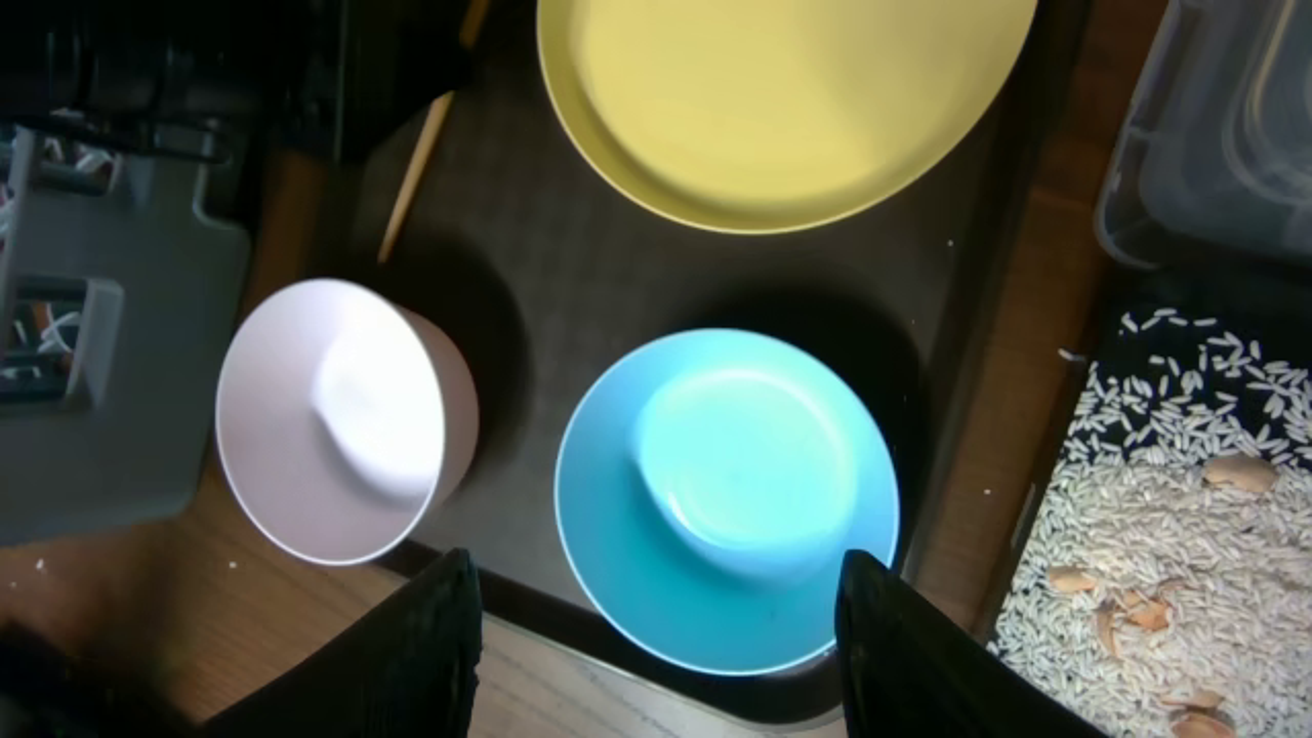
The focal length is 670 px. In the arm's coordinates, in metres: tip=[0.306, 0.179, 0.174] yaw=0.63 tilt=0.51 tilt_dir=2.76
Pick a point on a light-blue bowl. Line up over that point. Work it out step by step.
Light-blue bowl: at (726, 482)
Spot straight below the gripper: (777, 457)
Error right in the picture ~ -0.021 m
Error up in the picture ~ -0.012 m
Picture right, in the arm's axes = (cos(yaw), sin(yaw)) = (cos(0.63), sin(0.63)) = (0.808, 0.589)
Picture up, in the arm's axes = (-sin(yaw), cos(yaw)) = (-0.589, 0.808)
Move = error right * picture right + error up * picture up = -0.021 * (0.808, 0.589) + (-0.012) * (-0.589, 0.808) = (-0.010, -0.022) m
Goal = tip + move = (0.306, 0.179) + (-0.010, -0.022) = (0.296, 0.157) m
Length of the move = sqrt((-0.010)**2 + (-0.022)**2) = 0.024 m
Lined up before moving (within 0.02 m)? 0.024 >= 0.02, so no
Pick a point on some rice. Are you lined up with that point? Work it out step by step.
Rice: at (1136, 523)
Spot straight below the gripper: (777, 457)
Error right in the picture ~ 0.122 m
Error up in the picture ~ -0.019 m
Picture right, in the arm's axes = (cos(yaw), sin(yaw)) = (cos(0.63), sin(0.63)) = (0.808, 0.589)
Picture up, in the arm's axes = (-sin(yaw), cos(yaw)) = (-0.589, 0.808)
Move = error right * picture right + error up * picture up = 0.122 * (0.808, 0.589) + (-0.019) * (-0.589, 0.808) = (0.110, 0.057) m
Goal = tip + move = (0.306, 0.179) + (0.110, 0.057) = (0.416, 0.236) m
Length of the move = sqrt(0.110**2 + 0.057**2) = 0.124 m
Lined up (within 0.02 m)? 0.124 >= 0.02, so no
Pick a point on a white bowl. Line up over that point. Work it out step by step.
White bowl: at (349, 400)
Spot straight below the gripper: (777, 457)
Error right in the picture ~ -0.208 m
Error up in the picture ~ 0.017 m
Picture right, in the arm's axes = (cos(yaw), sin(yaw)) = (cos(0.63), sin(0.63)) = (0.808, 0.589)
Picture up, in the arm's axes = (-sin(yaw), cos(yaw)) = (-0.589, 0.808)
Move = error right * picture right + error up * picture up = -0.208 * (0.808, 0.589) + 0.017 * (-0.589, 0.808) = (-0.178, -0.109) m
Goal = tip + move = (0.306, 0.179) + (-0.178, -0.109) = (0.128, 0.070) m
Length of the move = sqrt((-0.178)**2 + (-0.109)**2) = 0.209 m
Lined up before moving (within 0.02 m)? 0.209 >= 0.02, so no
